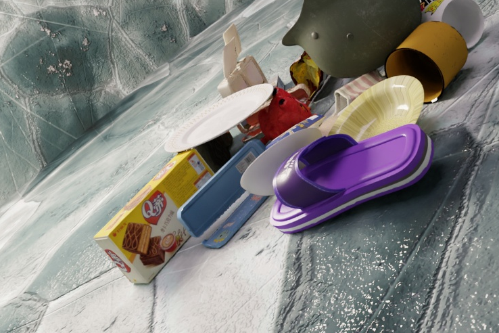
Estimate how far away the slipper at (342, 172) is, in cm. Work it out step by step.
Edges: (271, 211), (432, 142)
Physical span across the line of sight ≈ 23.1 cm
Span in pixels = √((432 − 271)² + (211 − 142)²) = 175 px
Focal length ≈ 620 px
Depth = focal length × physical span / span in pixels = 620 × 23.1 / 175 = 81.8 cm
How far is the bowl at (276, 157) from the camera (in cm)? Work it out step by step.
Edges: (308, 127), (252, 194)
Physical span across the line of sight ≈ 13.4 cm
Span in pixels = √((308 − 252)² + (194 − 127)²) = 87 px
Depth = focal length × physical span / span in pixels = 620 × 13.4 / 87 = 95.5 cm
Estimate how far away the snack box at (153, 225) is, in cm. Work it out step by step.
Edges: (115, 265), (211, 170)
Physical span across the line of sight ≈ 23.8 cm
Span in pixels = √((211 − 115)² + (265 − 170)²) = 135 px
Depth = focal length × physical span / span in pixels = 620 × 23.8 / 135 = 109.3 cm
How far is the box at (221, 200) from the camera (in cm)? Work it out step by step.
Edges: (184, 226), (264, 147)
Physical span across the line of sight ≈ 18.7 cm
Span in pixels = √((264 − 184)² + (226 − 147)²) = 112 px
Depth = focal length × physical span / span in pixels = 620 × 18.7 / 112 = 103.5 cm
